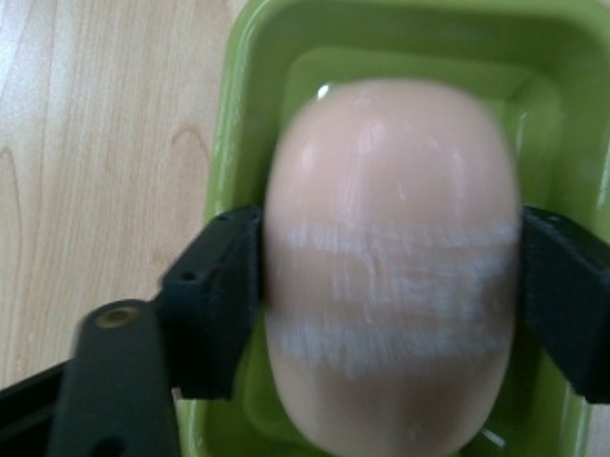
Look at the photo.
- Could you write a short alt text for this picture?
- A black gripper closes around a smooth, rounded pinkish-beige object over a green tray on a wood-grain surface.
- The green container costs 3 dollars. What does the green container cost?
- 3 dollars
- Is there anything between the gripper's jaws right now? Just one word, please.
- Yes
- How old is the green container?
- Can't tell from the photo.
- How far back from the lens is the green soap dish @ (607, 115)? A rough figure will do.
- Approx. 3 inches.
